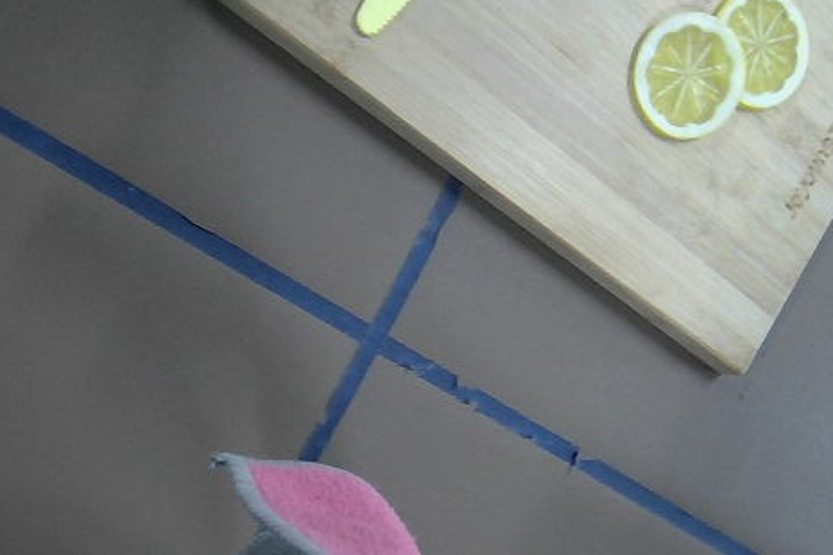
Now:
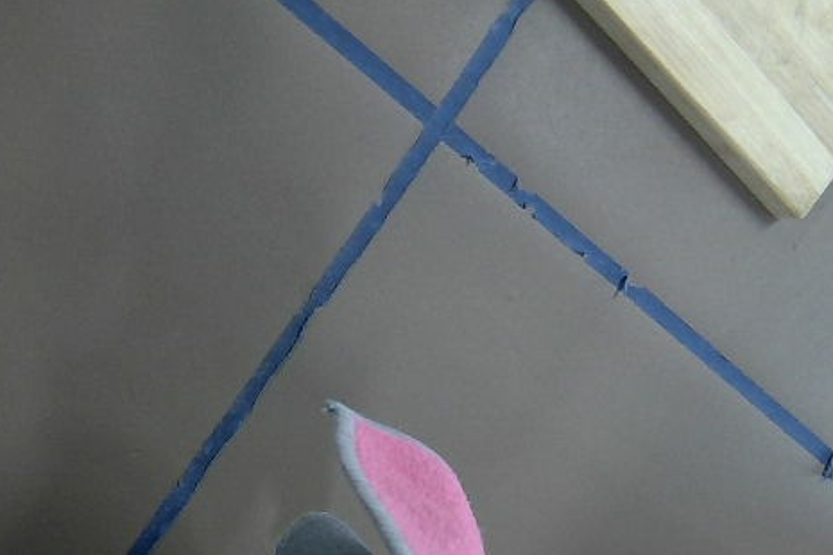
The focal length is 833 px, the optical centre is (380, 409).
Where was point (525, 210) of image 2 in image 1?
[469, 405]
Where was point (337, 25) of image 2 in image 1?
[264, 265]
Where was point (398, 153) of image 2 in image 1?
[337, 372]
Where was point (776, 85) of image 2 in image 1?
[699, 255]
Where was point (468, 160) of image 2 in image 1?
[406, 368]
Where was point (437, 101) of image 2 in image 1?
[370, 318]
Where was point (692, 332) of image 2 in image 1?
[650, 494]
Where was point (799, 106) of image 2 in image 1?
[725, 271]
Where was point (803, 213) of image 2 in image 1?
[744, 369]
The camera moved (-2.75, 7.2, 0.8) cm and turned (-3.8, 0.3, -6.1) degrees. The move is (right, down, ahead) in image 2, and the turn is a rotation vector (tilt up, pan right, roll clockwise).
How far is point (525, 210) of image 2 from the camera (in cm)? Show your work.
In image 1: (469, 405)
Lens distortion: small
Without the rotation = (469, 405) rotated by (3.8, -0.3, 6.1) degrees = (468, 359)
Shift in y = 359 - 210 = 149 px
Pixels from centre = 359 - 409 = -50 px
Depth = (focal length * move down - pixels from centre * move ahead) / shift = (833 * 7.2 - (-50) * 0.8) / 149 = (5997.6 - (-40)) / 149 = 6037.6 / 149 = 40.5 cm
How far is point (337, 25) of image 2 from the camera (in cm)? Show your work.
In image 1: (264, 265)
Lens distortion: small
Without the rotation = (264, 265) rotated by (3.8, -0.3, 6.1) degrees = (277, 195)
Shift in y = 195 - 25 = 170 px
Pixels from centre = 195 - 409 = -214 px
Depth = (focal length * move down - pixels from centre * move ahead) / shift = (833 * 7.2 - (-214) * 0.8) / 170 = (5997.6 - (-171.2)) / 170 = 6168.8 / 170 = 36.3 cm
